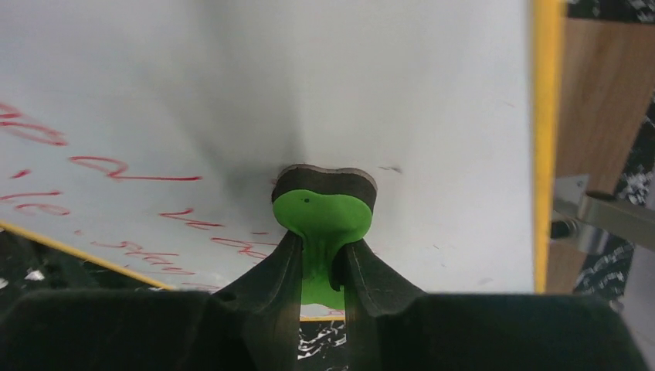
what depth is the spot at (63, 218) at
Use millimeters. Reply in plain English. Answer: Seen from the camera, the spot at (63, 218) lies at a depth of 181 mm.
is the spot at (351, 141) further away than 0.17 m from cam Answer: no
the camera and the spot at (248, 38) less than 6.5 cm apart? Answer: no
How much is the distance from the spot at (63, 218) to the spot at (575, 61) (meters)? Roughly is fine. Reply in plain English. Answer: The 3D distance between the spot at (63, 218) and the spot at (575, 61) comes to 0.46 m.
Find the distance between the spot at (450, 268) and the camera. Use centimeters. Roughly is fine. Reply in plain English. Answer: The camera sees the spot at (450, 268) at a depth of 19 cm.
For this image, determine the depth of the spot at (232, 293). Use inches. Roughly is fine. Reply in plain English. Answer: The spot at (232, 293) is at a depth of 3 in.
